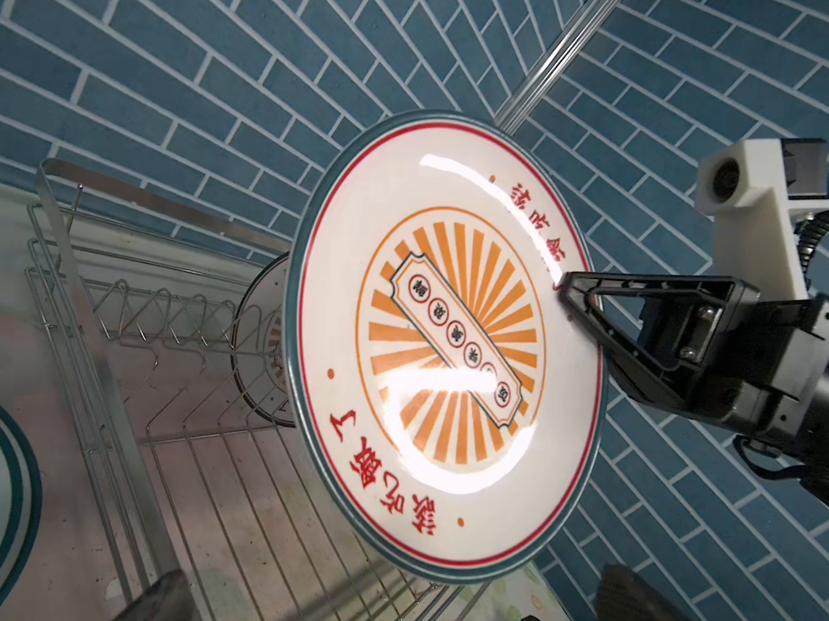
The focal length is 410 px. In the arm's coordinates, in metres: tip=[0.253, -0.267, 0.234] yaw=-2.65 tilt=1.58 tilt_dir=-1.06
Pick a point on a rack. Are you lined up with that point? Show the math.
Rack: pixel (213, 499)
Where the gripper would land if lowered vertically: below the image
Error right in the image ~ -0.001 m
Error up in the image ~ 0.197 m
Image right, in the arm's axes = (cos(yaw), sin(yaw)) = (cos(-2.65), sin(-2.65)) = (-0.882, -0.472)
Image up, in the arm's axes = (-sin(yaw), cos(yaw)) = (0.472, -0.882)
Move = error right * image right + error up * image up = -0.001 * (-0.882, -0.472) + 0.197 * (0.472, -0.882) = (0.094, -0.173) m
Goal = tip + move = (0.253, -0.267) + (0.094, -0.173) = (0.347, -0.440) m
Distance to move = sqrt(0.094**2 + (-0.173)**2) = 0.197 m
Lined up (within 0.02 m)? 0.197 >= 0.02, so no
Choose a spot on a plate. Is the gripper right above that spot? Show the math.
Plate: pixel (443, 368)
Where the gripper would land if lowered vertically: below the image
Error right in the image ~ 0.017 m
Error up in the image ~ 0.095 m
Image right, in the arm's axes = (cos(yaw), sin(yaw)) = (cos(-2.65), sin(-2.65)) = (-0.882, -0.472)
Image up, in the arm's axes = (-sin(yaw), cos(yaw)) = (0.472, -0.882)
Move = error right * image right + error up * image up = 0.017 * (-0.882, -0.472) + 0.095 * (0.472, -0.882) = (0.030, -0.092) m
Goal = tip + move = (0.253, -0.267) + (0.030, -0.092) = (0.283, -0.359) m
Distance to move = sqrt(0.030**2 + (-0.092)**2) = 0.097 m
Lined up (within 0.02 m)? 0.097 >= 0.02, so no
